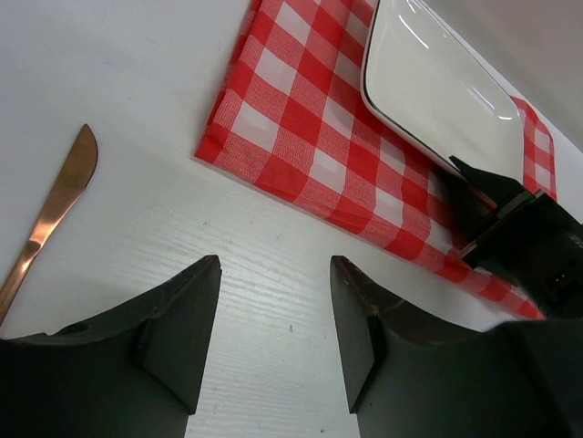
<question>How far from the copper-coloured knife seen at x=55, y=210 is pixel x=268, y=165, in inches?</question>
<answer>5.0in</answer>
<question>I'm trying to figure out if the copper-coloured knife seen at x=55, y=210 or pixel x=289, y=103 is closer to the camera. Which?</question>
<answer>the copper-coloured knife seen at x=55, y=210</answer>
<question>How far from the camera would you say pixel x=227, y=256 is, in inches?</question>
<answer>9.2in</answer>
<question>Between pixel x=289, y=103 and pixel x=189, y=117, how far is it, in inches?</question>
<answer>2.9in</answer>
